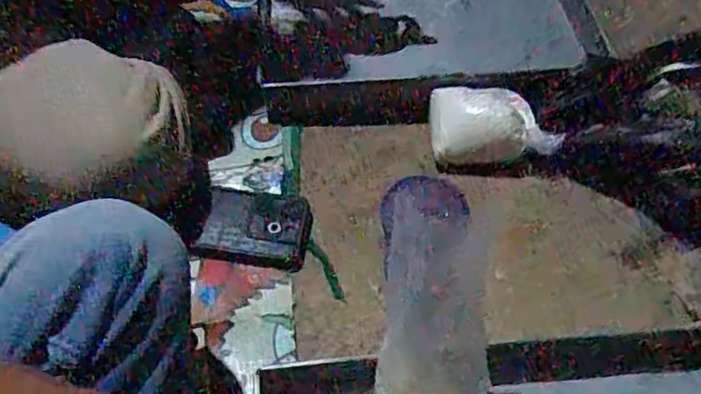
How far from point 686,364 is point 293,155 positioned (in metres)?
0.427

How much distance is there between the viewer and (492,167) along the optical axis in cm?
66.0

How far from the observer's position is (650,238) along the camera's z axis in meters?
0.612

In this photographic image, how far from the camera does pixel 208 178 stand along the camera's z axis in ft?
2.121

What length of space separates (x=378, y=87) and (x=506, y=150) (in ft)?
0.530

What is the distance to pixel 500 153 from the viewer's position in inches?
25.84

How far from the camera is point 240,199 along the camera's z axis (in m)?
0.627

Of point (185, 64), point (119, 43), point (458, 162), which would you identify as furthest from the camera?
point (458, 162)

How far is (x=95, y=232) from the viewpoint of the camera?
386 millimetres

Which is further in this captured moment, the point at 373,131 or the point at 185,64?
the point at 373,131

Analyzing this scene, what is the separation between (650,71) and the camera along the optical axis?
0.603 meters

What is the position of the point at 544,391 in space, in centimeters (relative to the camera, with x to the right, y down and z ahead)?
(16.9, 17.0, 52.4)

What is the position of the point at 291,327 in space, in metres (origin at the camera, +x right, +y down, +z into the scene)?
(-0.056, 0.123, 0.550)

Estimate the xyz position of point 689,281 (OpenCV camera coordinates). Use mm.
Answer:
(326, 82, 588)

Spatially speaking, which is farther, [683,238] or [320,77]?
[320,77]

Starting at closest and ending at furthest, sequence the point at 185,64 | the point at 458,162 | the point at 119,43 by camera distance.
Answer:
the point at 119,43 → the point at 185,64 → the point at 458,162

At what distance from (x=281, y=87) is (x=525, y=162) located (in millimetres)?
280

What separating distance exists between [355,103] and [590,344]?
0.360 m

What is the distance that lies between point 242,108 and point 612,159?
1.315 ft

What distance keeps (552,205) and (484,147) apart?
94 millimetres

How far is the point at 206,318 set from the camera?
55.4cm

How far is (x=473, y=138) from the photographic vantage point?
654 mm
